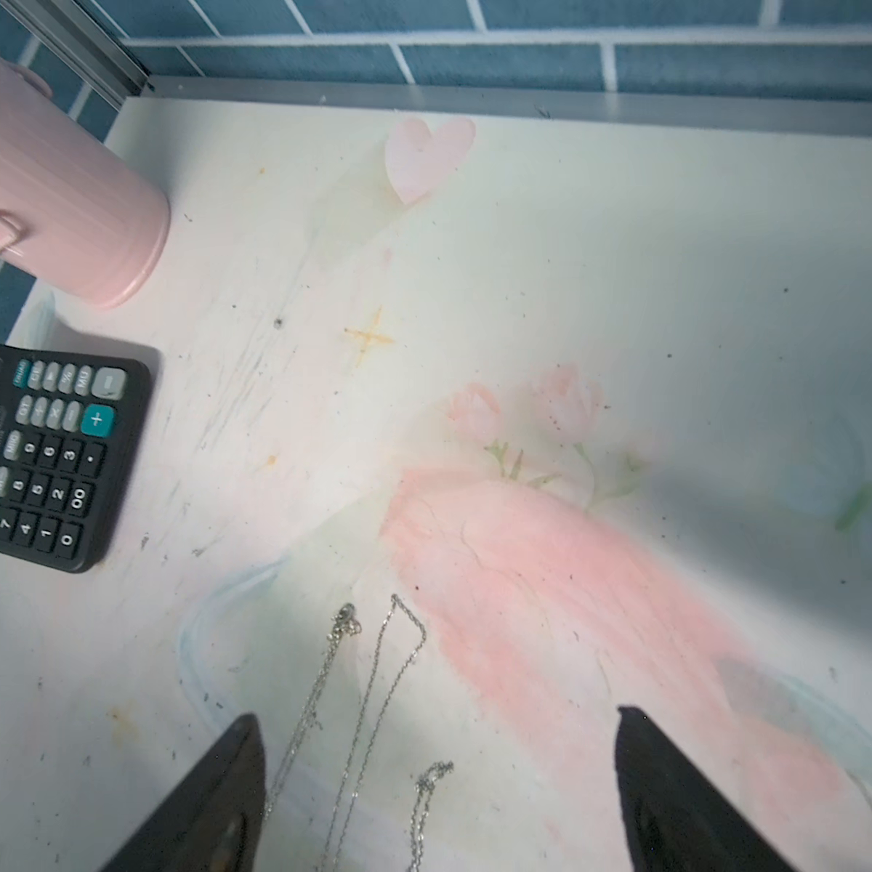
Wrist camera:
<question>Sideways bump of the black calculator with the gripper: leading edge is right or left, camera view?
A. right B. left</question>
<answer>B</answer>
<question>Cutting the print down the middle and keeping only the right piece, would you still have most of the black calculator?
A. no B. yes</question>
<answer>A</answer>
